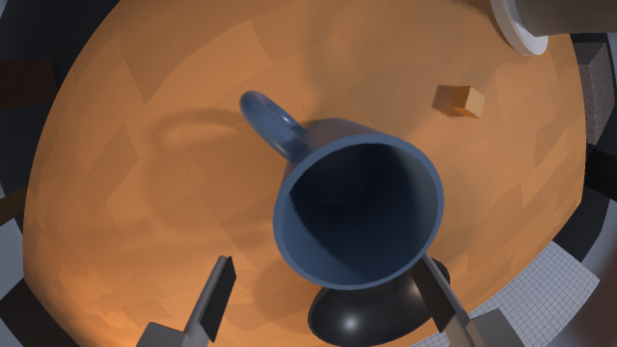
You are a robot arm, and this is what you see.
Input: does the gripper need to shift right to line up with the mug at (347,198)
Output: yep
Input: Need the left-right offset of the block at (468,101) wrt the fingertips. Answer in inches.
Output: right: 4.3 inches
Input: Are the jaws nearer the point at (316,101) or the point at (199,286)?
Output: the point at (316,101)
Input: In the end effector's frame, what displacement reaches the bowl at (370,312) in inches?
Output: right: 2.3 inches; down: 5.2 inches; forward: 2.4 inches
